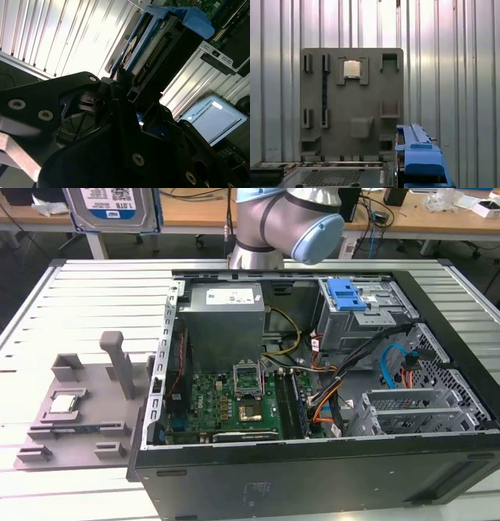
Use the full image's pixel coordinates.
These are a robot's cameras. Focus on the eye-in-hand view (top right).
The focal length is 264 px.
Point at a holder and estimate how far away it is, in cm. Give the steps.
Position in the image: (352, 101)
Opposite edges: (351, 48), (351, 160)
Apparent size = 160 − 48 = 112 px
Physical size ≈ 22.8 cm
Distance = focal length × physical size ÷ apparent size = 264 × 22.8 ÷ 112 = 53.7 cm
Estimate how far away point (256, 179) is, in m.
0.386
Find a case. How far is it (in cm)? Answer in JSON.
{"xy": [290, 184], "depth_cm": 38.9}
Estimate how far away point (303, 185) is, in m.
0.384
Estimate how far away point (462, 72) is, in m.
0.554
